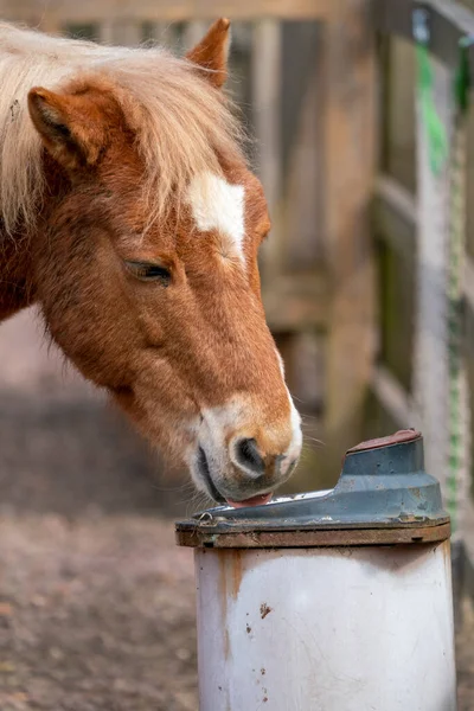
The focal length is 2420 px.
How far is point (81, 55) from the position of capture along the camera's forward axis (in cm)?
669

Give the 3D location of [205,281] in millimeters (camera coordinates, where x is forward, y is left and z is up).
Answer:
(5875, 76, 180)

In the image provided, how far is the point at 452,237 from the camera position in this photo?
29.1 ft

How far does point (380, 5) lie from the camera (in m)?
11.0

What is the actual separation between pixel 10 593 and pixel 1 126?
3.88 meters

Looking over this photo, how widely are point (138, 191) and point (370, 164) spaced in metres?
5.85

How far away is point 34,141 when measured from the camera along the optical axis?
6191 millimetres

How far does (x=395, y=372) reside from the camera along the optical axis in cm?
1247

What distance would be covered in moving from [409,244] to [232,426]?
476 cm

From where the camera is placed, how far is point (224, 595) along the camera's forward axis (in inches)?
211

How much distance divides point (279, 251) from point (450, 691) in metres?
7.61

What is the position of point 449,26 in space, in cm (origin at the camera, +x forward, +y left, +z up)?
(859, -76, 117)

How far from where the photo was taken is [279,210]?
44.9 feet

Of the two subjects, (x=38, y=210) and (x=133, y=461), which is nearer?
(x=38, y=210)

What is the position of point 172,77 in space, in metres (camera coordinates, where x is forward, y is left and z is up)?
(6.35, 0.17, 0.73)

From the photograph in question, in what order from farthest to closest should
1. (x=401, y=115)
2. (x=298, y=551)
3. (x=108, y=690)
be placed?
(x=401, y=115)
(x=108, y=690)
(x=298, y=551)

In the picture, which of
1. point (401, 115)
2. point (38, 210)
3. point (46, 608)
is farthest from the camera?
point (401, 115)

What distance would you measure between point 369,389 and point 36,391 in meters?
5.69

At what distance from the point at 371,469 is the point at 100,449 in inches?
366

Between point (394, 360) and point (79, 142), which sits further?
point (394, 360)

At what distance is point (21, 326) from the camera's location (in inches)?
848

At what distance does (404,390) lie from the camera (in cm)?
1203
